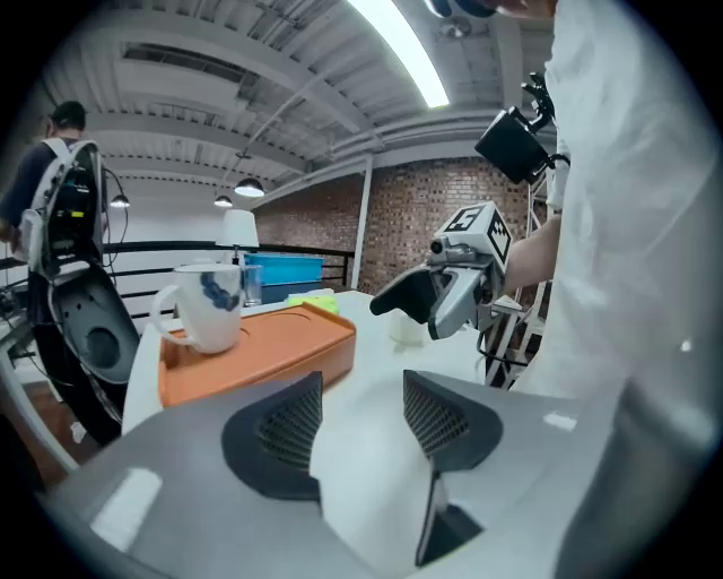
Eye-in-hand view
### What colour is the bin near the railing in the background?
Bright blue

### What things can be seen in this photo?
There is a mug, an orange box-like tray, a blue bin, a lamp, a hand-held gripper, a white table and two people.

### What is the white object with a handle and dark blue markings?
It is a mug.

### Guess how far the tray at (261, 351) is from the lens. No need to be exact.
The camera is 17 centimetres from the tray at (261, 351).

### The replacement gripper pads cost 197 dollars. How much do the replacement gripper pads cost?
The replacement gripper pads cost 197 dollars.

